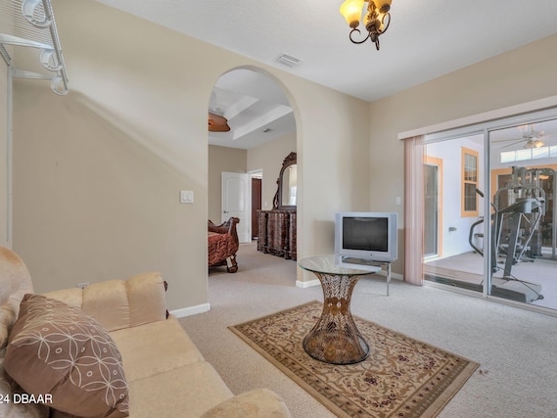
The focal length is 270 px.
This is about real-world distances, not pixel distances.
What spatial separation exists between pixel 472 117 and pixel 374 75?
1285 mm

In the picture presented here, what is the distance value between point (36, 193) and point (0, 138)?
48 centimetres

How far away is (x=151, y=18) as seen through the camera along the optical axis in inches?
96.9

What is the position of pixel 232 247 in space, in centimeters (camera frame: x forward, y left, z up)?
(433, 74, -62)

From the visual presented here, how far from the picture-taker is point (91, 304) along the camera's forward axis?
1440 mm

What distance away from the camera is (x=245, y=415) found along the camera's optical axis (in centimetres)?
69

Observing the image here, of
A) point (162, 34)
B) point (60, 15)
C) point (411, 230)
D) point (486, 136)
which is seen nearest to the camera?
point (60, 15)

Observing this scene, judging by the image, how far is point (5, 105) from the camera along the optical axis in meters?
1.83

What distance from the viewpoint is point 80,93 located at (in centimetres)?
222

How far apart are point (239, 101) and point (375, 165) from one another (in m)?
2.78

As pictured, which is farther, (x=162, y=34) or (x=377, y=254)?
(x=377, y=254)

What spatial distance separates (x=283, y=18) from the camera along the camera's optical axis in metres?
2.38

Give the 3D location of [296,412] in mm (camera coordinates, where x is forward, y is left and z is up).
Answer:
(1429, -97, -1098)

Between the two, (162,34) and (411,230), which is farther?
(411,230)

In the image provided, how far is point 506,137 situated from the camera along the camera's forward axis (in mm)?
3036

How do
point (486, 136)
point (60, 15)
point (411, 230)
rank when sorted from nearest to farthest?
point (60, 15)
point (486, 136)
point (411, 230)

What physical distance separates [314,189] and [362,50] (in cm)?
172

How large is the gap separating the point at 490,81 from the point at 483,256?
6.82 feet

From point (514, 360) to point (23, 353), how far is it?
8.86 feet

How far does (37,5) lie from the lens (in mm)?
1254

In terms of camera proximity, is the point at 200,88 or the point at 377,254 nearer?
the point at 200,88

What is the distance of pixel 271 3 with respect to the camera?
7.25ft

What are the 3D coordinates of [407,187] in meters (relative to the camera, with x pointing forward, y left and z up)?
(3.75, -1.86, 0.31)
